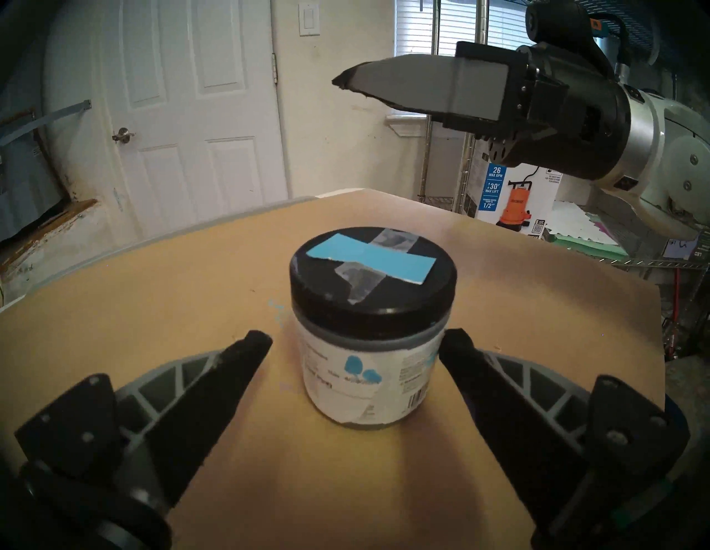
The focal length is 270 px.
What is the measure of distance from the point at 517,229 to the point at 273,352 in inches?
28.34

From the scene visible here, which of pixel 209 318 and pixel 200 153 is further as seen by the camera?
pixel 200 153

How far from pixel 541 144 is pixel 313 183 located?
41.13 inches

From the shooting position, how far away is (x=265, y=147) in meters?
1.050

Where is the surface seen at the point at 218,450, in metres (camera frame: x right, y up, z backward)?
(-0.066, -0.085, -0.117)

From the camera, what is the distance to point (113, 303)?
202mm

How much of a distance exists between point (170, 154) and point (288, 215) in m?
1.087

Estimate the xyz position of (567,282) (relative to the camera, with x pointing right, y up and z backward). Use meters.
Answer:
(0.211, -0.009, -0.245)

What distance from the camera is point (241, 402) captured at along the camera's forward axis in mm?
140

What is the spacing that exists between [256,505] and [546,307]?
0.244m

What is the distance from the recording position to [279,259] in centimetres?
27.3

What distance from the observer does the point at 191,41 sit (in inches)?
32.42

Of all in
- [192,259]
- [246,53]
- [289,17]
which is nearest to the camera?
[192,259]

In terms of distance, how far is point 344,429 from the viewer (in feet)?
0.429

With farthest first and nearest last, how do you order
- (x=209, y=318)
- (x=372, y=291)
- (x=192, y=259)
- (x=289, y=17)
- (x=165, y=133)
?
1. (x=165, y=133)
2. (x=289, y=17)
3. (x=192, y=259)
4. (x=209, y=318)
5. (x=372, y=291)

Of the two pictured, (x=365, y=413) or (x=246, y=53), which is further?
(x=246, y=53)

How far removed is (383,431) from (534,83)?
0.180 m

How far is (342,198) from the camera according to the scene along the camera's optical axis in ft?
1.460

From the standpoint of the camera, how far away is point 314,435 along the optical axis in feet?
0.418

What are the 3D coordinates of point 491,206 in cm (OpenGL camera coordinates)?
(34.4, 17.0, -65.3)

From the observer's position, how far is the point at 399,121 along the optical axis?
93.9 cm

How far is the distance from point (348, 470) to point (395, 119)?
1.056 m

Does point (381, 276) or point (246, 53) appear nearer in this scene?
point (381, 276)
